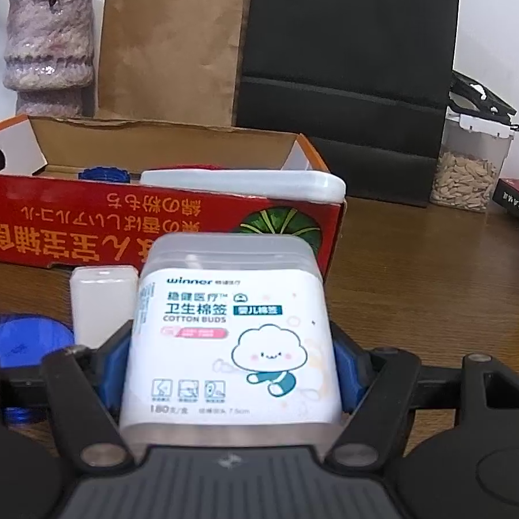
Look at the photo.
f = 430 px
Query: Does moving the white label near (225, 346) to where the cardboard box near (1, 193) is mean moving it farther from the camera or closer to the camera?
Result: Farther.
Query: Which side of the image would the cardboard box near (1, 193) move toward on its way to the black paper bag near (353, 21), the left or the right?
Result: Right.
Query: Does the white label near (225, 346) measure over 0.9 inches across? (Y/N)
Result: Y.
Query: In image coordinates, is the white label near (225, 346) located right or left of the cardboard box near (1, 193)?
Result: Right.
